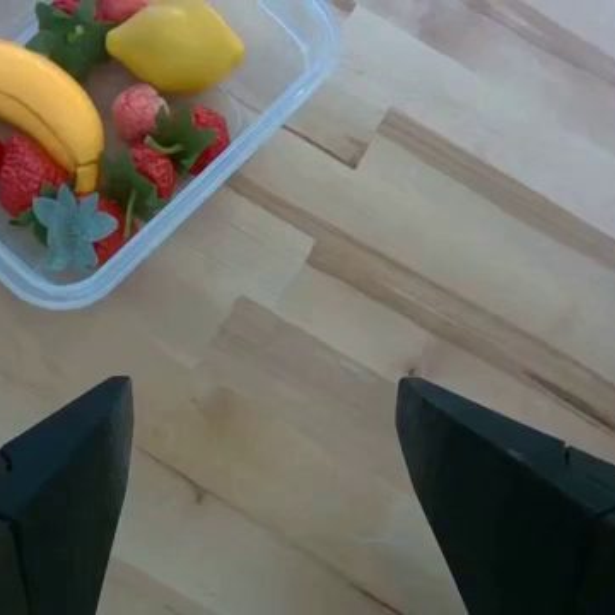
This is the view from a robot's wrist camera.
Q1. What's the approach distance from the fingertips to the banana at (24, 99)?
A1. approx. 16.2 cm

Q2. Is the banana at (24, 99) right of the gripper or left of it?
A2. left

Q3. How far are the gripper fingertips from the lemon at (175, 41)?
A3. approx. 20.1 cm

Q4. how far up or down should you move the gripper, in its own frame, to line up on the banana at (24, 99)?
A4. up 5.6 cm

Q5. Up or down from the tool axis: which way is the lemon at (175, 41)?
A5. up

